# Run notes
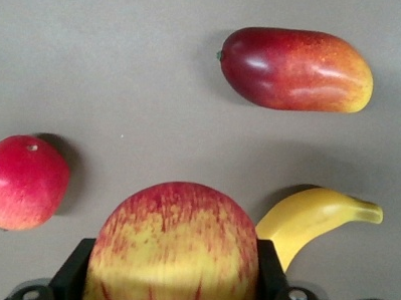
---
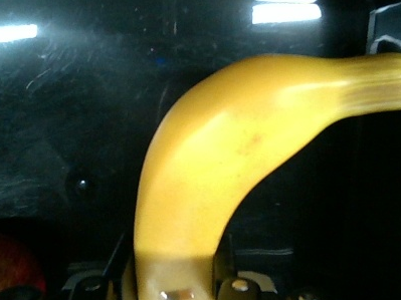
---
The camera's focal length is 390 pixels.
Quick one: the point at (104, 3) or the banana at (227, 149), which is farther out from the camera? point at (104, 3)
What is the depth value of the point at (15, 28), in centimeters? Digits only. 19.0
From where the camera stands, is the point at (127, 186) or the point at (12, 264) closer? point at (12, 264)
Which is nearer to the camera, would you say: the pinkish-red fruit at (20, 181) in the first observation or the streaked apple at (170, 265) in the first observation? streaked apple
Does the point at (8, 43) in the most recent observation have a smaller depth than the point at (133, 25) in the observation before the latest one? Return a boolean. true
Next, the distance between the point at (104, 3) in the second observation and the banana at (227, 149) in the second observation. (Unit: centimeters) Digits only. 11.3
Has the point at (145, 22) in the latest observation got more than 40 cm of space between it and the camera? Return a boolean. false
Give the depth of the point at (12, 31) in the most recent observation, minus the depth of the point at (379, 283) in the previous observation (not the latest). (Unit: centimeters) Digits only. -18.3
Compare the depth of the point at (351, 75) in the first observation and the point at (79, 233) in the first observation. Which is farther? point at (79, 233) in the first observation
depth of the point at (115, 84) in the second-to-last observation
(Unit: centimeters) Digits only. 35.0
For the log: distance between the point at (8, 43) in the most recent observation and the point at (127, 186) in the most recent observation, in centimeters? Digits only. 9.6
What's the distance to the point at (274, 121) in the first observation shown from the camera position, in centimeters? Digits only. 34.7
